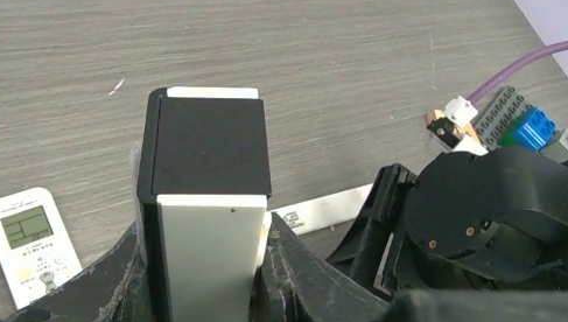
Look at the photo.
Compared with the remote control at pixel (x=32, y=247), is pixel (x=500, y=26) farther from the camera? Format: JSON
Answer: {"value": true}
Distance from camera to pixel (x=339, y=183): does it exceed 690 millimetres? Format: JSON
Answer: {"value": false}
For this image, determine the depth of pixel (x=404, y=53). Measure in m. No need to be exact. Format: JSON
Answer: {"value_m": 0.66}
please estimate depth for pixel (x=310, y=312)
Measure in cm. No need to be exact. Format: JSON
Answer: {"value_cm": 7}
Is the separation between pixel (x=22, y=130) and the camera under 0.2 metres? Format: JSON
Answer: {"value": false}
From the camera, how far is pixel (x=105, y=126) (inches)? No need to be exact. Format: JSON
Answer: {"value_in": 17}
